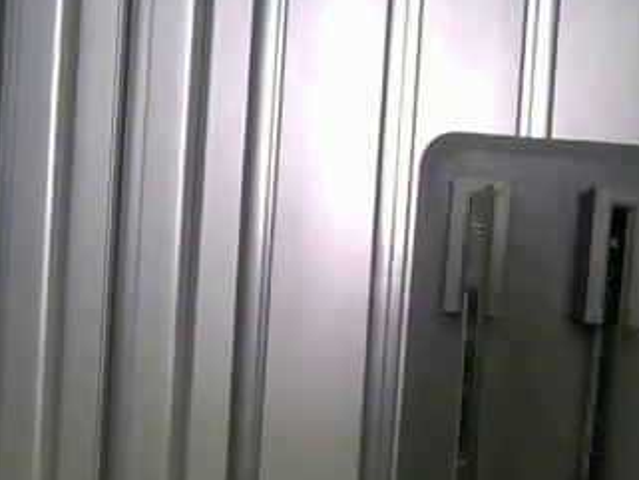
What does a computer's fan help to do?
Keep its parts cool
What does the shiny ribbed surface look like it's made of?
It looks like it's made of metal.
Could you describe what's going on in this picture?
A shiny surface with long parallel grooves fills most of the view, with a bright glare near the top. At the lower right is a flat panel with a rounded corner, with two raised holders and thin strips running down from them.
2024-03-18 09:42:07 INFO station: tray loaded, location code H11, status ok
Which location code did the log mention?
Location code H11
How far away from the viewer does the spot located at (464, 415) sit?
21.6 centimetres
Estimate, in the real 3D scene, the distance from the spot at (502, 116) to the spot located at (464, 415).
8.7 centimetres
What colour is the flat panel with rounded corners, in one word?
Grey
